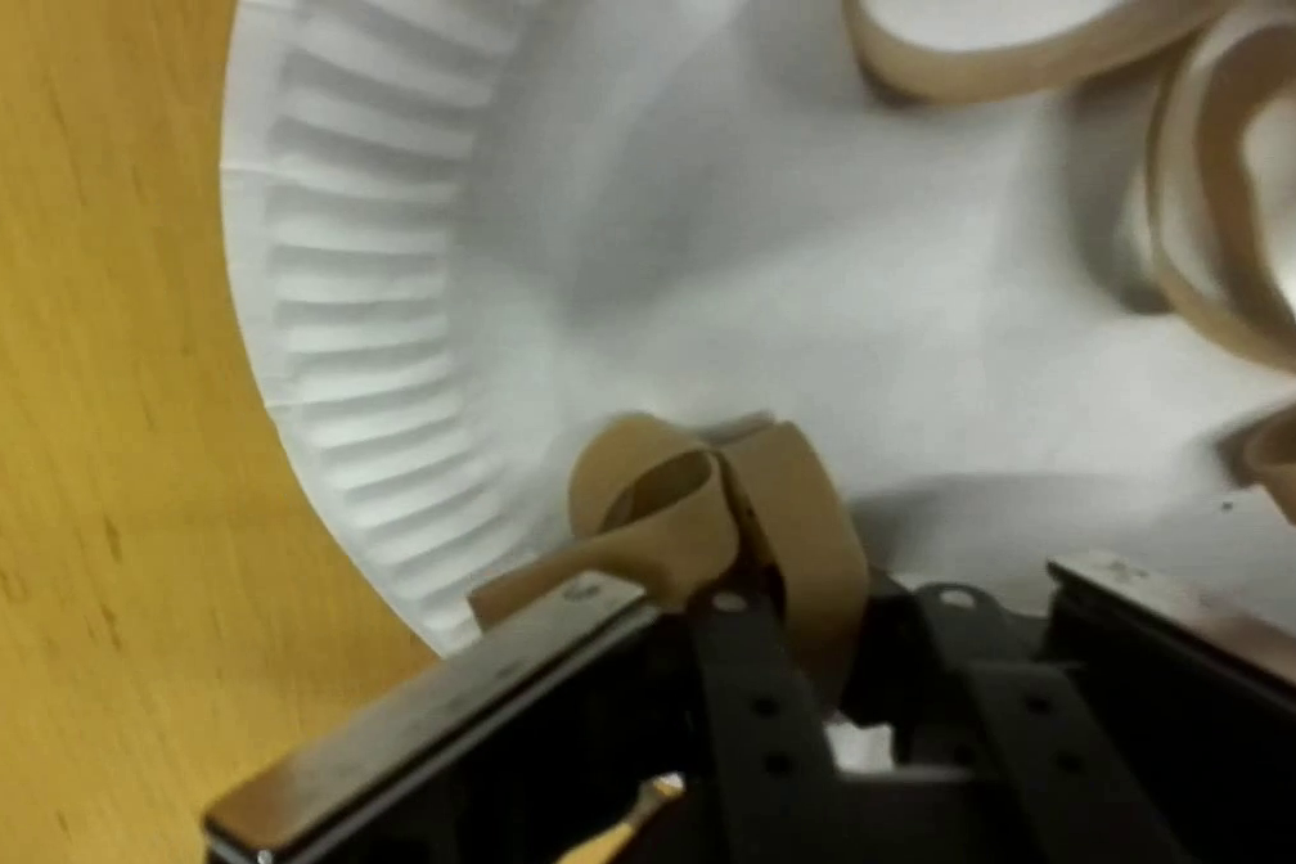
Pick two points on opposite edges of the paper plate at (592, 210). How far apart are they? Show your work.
Real size ~ 14.6 cm
Edge pixels: (242, 325), (1187, 325)
Apparent size = 1187 - 242 = 945 px
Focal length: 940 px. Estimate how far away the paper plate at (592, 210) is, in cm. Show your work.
Depth = focal length * real size / apparent size = 940 * 14.6 / 945 = 14.5 cm
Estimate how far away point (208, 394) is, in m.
0.174
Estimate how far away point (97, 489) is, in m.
0.195
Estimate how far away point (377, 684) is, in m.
0.224
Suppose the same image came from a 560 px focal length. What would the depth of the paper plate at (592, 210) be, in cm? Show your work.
Depth = focal length * real size / apparent size = 560 * 14.6 / 945 = 8.7 cm
